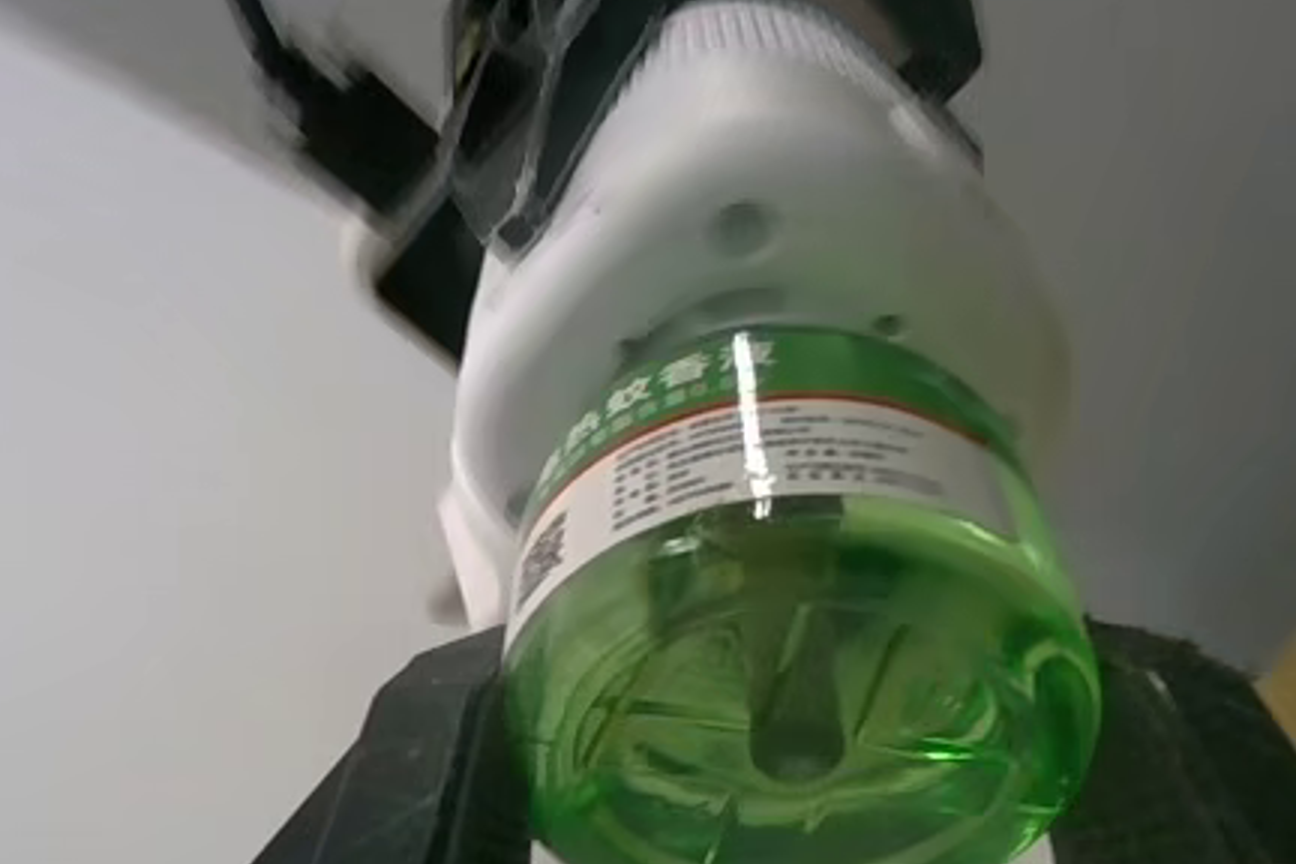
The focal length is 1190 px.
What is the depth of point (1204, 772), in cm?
7.0
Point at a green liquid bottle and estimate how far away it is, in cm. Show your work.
Position in the image: (793, 568)
Opposite edges: (508, 695), (1056, 562)
Span in the image = √((1056 − 508)² + (695 − 562)²) = 564 px
Physical span ≈ 3.8 cm
Distance = focal length × physical span / span in the image = 1190 × 3.8 / 564 = 8.0 cm
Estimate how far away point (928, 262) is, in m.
0.10
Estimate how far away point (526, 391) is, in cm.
10.9
